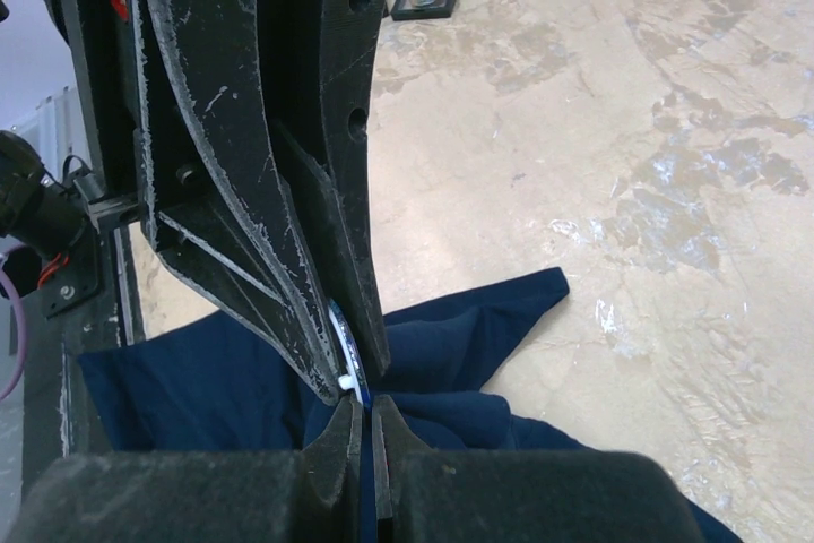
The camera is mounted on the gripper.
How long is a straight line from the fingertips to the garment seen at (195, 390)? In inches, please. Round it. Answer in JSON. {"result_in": 12}
